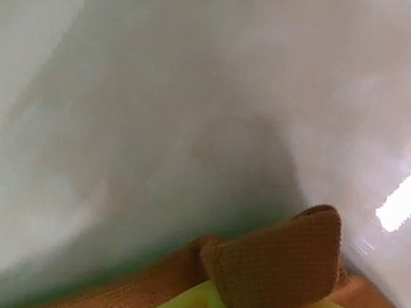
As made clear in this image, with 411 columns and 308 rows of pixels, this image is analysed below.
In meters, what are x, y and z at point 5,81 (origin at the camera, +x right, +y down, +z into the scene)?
(-0.037, -0.013, 0.091)

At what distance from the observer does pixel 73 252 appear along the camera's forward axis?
0.349 ft

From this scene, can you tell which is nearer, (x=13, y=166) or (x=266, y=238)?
(x=266, y=238)

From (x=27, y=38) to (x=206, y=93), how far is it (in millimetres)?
33

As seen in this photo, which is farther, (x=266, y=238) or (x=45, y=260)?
(x=45, y=260)

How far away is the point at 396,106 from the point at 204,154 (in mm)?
38

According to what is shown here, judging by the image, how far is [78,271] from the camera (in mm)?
108

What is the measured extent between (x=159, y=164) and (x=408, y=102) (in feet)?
0.164

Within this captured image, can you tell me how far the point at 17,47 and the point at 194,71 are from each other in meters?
0.032

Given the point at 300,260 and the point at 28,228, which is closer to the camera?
the point at 300,260

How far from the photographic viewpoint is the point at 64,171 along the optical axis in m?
0.098

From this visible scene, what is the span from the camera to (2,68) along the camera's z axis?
9.0 centimetres

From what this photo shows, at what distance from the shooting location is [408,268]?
10.5 cm

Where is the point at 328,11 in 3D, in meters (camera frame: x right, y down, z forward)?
(0.022, -0.025, 0.083)

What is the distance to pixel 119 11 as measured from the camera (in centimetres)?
8.5

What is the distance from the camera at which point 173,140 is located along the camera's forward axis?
95 millimetres

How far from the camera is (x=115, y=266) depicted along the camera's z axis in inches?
4.23

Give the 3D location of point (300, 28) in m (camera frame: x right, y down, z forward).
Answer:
(0.017, -0.022, 0.085)

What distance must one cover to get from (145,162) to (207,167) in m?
0.012

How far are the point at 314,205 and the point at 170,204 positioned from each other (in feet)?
0.097

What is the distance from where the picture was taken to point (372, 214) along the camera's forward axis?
10.0 centimetres
